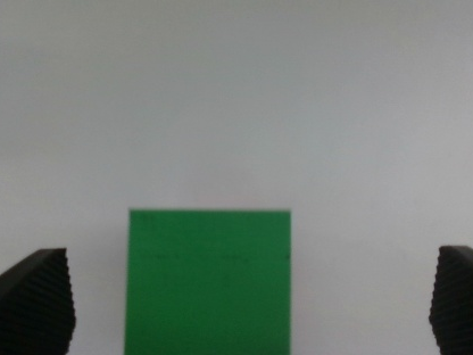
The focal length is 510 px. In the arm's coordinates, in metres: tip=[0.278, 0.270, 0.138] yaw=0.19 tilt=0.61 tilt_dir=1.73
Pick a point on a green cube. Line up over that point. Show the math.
Green cube: pixel (207, 304)
Where the gripper would land: (250, 290)
Gap right in the image ~ -0.013 m
Gap up in the image ~ -0.004 m
Image right, in the arm's axes = (cos(yaw), sin(yaw)) = (cos(0.19), sin(0.19)) = (0.982, 0.189)
Image up, in the arm's axes = (-sin(yaw), cos(yaw)) = (-0.189, 0.982)
Move = gap right * image right + gap up * image up = -0.013 * (0.982, 0.189) + (-0.004) * (-0.189, 0.982) = (-0.012, -0.006) m
Target = tip + move = (0.278, 0.270) + (-0.012, -0.006) = (0.266, 0.264) m
Distance to move = sqrt((-0.012)**2 + (-0.006)**2) = 0.013 m
Lined up to begin with (within 0.02 m)? 0.013 < 0.02, so yes
